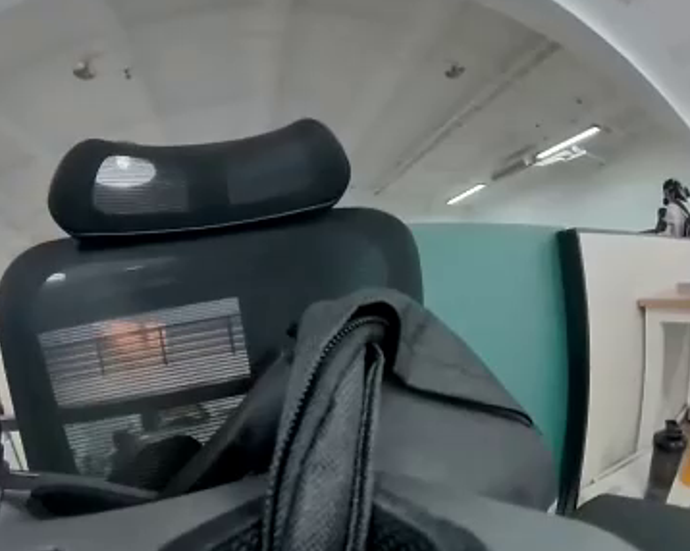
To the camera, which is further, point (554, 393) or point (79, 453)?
point (554, 393)

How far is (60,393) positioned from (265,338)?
0.231 metres

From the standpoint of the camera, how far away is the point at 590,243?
64.0 centimetres

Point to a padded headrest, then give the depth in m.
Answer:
[203,178], 0.342 m

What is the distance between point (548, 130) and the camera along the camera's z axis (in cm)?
390.1

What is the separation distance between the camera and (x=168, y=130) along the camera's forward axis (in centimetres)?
293.3

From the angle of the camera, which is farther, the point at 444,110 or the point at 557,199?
the point at 557,199

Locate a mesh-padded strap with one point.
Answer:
[322,411]

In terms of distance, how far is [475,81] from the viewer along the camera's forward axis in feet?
10.247

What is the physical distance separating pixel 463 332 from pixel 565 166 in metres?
5.689

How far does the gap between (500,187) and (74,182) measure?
640.6 cm

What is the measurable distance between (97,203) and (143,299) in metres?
0.129

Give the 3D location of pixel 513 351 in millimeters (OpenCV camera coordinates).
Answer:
(363, 152, 565)

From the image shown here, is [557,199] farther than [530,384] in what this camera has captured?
Yes

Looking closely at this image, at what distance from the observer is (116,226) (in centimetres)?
28.1

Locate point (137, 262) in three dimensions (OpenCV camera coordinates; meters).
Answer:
(-0.230, -0.021, 0.285)

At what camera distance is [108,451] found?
0.672 ft

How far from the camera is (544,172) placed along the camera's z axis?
4.713 m

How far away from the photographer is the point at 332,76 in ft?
9.695
